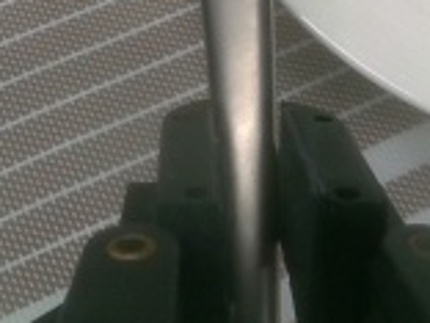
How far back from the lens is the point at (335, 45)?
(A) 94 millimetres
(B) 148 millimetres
(B)
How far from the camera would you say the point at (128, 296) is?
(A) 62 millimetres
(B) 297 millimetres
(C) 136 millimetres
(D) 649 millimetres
(A)
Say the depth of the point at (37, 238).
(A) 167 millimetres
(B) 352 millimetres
(A)
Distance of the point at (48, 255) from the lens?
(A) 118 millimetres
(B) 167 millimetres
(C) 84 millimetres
(B)
